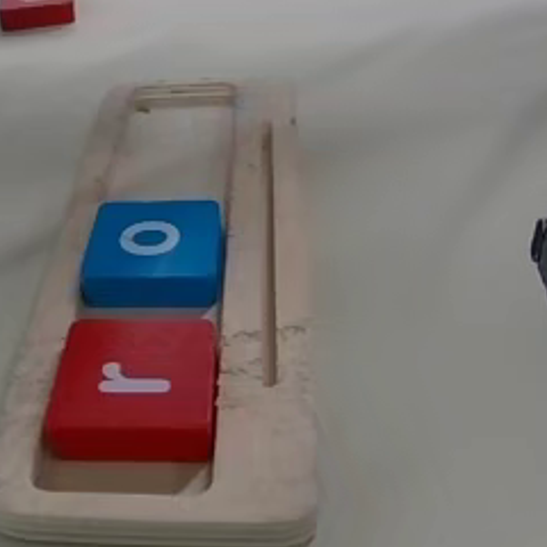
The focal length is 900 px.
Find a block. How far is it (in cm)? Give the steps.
Pixel: (133, 397)
Edges: (53, 390), (215, 390)
Size in the image = 215 - 53 = 162 px
Real size ≈ 3.0 cm
Depth = focal length * real size / size in the image = 900 * 3.0 / 162 = 16.7 cm
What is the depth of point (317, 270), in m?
0.213
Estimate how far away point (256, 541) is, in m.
0.150
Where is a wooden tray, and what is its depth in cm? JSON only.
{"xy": [245, 500], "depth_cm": 15.2}
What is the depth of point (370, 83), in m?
0.290
